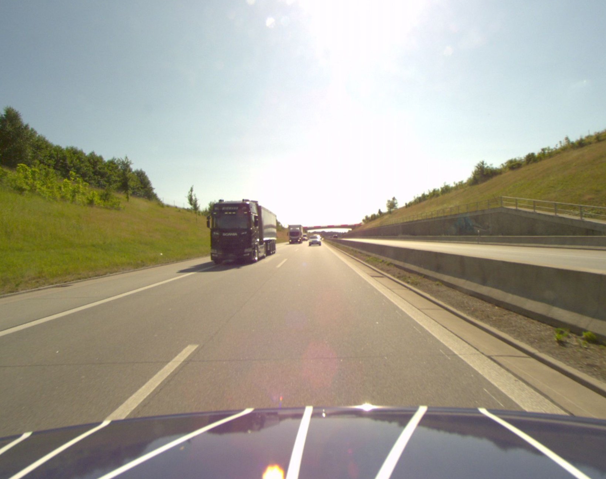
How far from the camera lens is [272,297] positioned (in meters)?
9.13

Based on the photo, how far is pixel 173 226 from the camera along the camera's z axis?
4154 cm

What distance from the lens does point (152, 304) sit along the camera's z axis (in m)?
8.86

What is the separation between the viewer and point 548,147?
55756mm

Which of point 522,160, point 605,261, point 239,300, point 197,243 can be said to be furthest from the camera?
point 522,160

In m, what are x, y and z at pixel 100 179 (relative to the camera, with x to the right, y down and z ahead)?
(-32.89, -9.78, 55.42)

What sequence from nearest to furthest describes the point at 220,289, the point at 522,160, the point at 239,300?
the point at 239,300, the point at 220,289, the point at 522,160

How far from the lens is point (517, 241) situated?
1073 inches

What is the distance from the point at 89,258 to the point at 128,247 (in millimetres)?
5949

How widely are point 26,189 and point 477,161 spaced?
81.3 metres

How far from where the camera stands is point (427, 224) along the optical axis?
55.2 metres

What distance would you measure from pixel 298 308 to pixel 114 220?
27.2 m

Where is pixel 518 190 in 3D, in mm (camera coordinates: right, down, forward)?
(27284, -6235, 42201)

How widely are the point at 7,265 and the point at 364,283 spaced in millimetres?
13677

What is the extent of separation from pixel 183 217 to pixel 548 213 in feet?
154

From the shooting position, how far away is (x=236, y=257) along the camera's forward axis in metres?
19.2

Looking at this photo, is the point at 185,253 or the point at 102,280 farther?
the point at 185,253

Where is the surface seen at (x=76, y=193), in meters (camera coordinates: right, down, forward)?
(-21.28, -4.30, 32.17)

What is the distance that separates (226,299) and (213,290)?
5.75ft

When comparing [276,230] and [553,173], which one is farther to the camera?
[553,173]

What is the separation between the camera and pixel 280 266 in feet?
60.0

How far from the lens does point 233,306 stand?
325 inches

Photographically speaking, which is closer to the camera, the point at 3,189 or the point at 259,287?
the point at 259,287
